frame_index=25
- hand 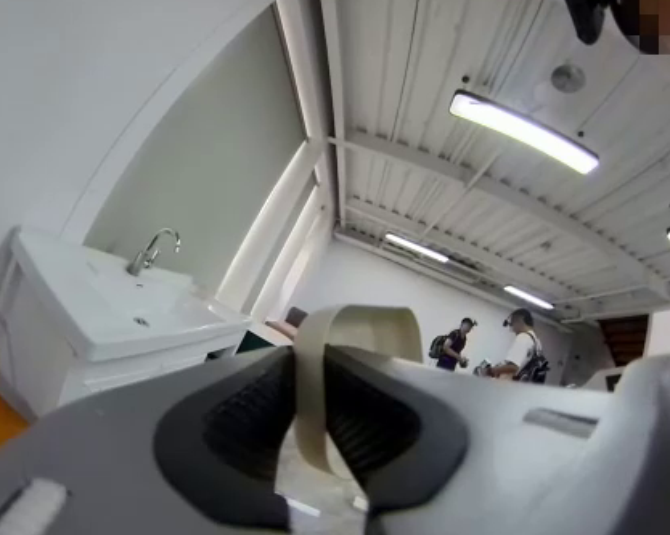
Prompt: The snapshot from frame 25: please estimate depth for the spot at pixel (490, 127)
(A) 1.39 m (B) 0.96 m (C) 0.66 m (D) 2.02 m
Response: A

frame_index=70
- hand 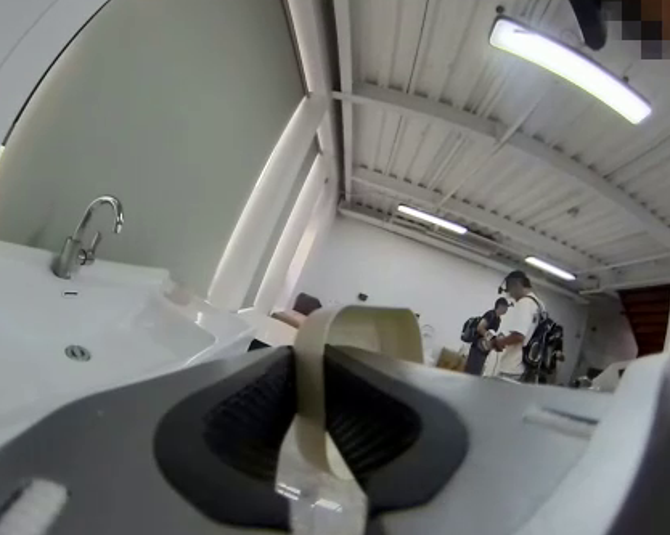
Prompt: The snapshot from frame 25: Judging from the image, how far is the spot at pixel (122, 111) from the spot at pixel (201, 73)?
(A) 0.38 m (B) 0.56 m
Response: B

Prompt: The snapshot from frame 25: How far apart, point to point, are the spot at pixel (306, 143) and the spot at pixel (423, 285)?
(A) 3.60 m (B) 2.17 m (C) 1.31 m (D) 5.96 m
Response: A

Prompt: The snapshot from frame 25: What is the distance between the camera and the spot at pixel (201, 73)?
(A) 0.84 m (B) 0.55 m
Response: A

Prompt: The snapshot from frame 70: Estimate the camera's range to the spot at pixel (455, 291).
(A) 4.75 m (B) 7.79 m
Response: A

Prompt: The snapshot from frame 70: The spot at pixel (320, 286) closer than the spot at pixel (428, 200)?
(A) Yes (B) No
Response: B

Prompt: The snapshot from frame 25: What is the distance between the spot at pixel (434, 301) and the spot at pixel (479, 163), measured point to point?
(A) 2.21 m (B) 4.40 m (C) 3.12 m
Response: C

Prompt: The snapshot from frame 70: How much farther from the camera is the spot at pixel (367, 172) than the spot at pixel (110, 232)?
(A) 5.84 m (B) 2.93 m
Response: B

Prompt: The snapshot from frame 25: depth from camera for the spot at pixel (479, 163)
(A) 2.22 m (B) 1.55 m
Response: A

